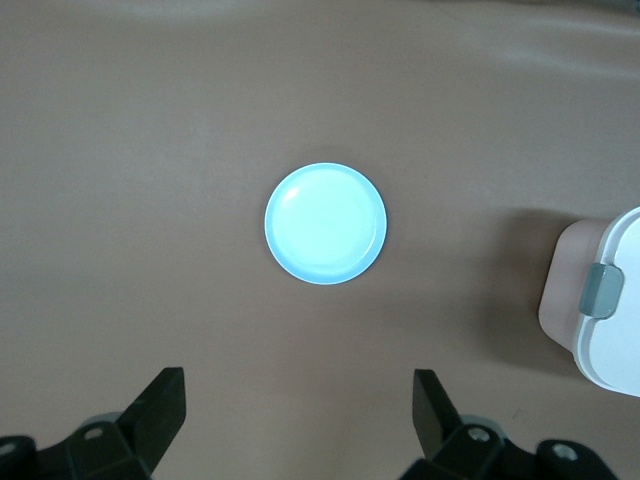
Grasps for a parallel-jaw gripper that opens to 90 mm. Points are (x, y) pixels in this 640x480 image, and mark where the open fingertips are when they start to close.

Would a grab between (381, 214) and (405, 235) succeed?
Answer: No

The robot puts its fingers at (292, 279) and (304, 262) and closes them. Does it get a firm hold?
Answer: Yes

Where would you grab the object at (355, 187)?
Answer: [[359, 219], [390, 214]]

